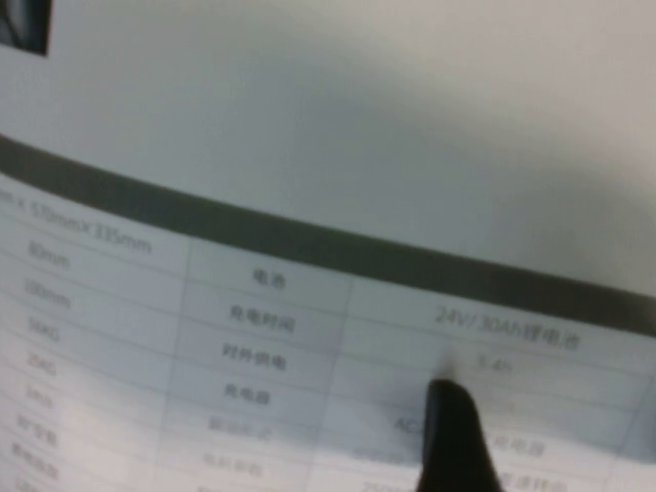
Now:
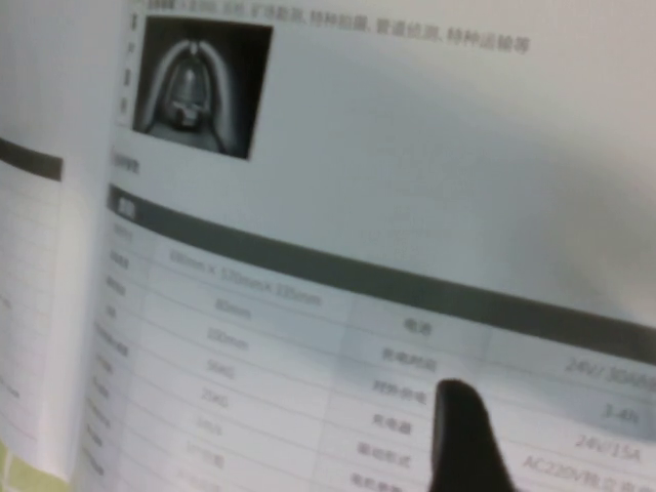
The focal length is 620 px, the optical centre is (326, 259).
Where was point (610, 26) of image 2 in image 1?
out of view
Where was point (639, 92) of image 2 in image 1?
out of view
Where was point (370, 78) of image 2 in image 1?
out of view
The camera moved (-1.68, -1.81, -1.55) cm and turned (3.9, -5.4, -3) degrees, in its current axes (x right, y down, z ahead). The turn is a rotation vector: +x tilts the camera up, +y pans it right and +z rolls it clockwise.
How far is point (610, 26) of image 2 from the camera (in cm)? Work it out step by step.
Same point in image 1: out of view, so can't triangulate
Depth: about 13.2 cm
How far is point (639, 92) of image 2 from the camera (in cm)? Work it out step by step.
Same point in image 1: out of view, so can't triangulate
Depth: about 13.1 cm
